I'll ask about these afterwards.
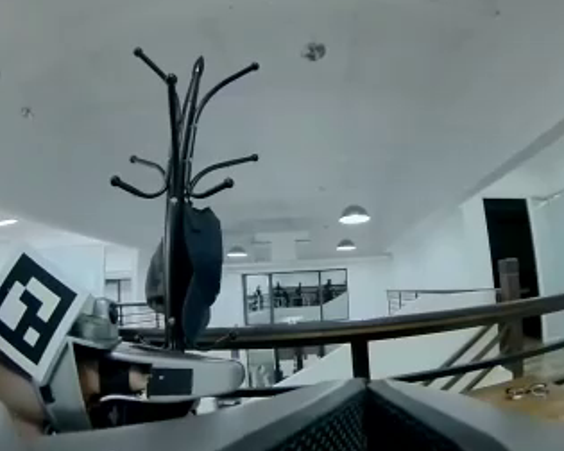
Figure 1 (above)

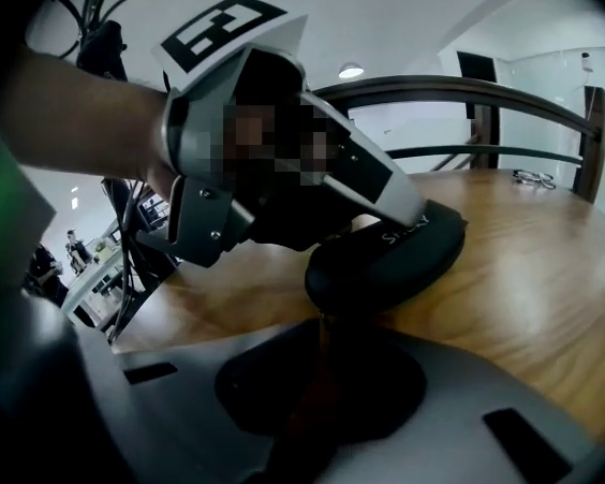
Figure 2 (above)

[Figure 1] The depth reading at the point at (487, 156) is two hundred seven centimetres.
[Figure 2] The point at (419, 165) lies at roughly one hundred fifty centimetres from the camera.
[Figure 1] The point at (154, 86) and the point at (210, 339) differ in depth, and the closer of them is the point at (210, 339).
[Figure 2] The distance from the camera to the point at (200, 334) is fifteen centimetres.
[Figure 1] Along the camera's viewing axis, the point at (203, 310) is fifty-three centimetres out.
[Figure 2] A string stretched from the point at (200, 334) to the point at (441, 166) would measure two hundred thirty-six centimetres.
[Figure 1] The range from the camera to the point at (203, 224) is fifty-eight centimetres.
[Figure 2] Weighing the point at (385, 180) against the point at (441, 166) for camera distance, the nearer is the point at (385, 180).
